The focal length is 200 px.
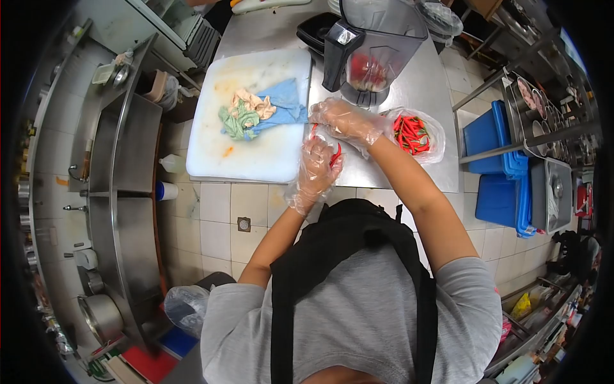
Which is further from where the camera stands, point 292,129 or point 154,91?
point 154,91

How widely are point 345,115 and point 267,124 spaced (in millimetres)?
190

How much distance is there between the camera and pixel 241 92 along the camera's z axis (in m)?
0.45

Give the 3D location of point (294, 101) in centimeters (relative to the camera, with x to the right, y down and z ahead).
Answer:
(-3.9, -23.0, 45.9)

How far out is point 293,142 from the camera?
0.47 m

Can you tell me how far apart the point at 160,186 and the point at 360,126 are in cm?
159.8

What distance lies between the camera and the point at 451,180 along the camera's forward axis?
1.464 ft

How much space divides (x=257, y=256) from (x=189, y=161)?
35.2 cm

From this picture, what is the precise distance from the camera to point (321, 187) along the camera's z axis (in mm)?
434

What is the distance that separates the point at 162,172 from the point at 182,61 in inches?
36.97

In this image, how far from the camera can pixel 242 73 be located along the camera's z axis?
479 millimetres

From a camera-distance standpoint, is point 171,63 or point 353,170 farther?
point 171,63

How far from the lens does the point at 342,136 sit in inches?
16.25

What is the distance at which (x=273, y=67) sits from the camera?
46.9 centimetres

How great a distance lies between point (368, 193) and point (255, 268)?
1120mm

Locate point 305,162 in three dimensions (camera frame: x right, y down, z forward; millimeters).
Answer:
(-9, -65, 421)

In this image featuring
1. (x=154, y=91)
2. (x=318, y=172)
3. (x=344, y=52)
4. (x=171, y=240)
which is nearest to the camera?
(x=344, y=52)

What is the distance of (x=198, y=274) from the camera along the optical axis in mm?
1446

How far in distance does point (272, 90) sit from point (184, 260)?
1751 millimetres

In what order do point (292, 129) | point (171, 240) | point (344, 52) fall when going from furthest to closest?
point (171, 240)
point (292, 129)
point (344, 52)

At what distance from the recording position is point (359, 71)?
39.6cm

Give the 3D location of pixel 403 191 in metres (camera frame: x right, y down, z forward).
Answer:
(0.164, -0.002, 0.317)

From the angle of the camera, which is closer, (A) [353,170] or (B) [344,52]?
(B) [344,52]
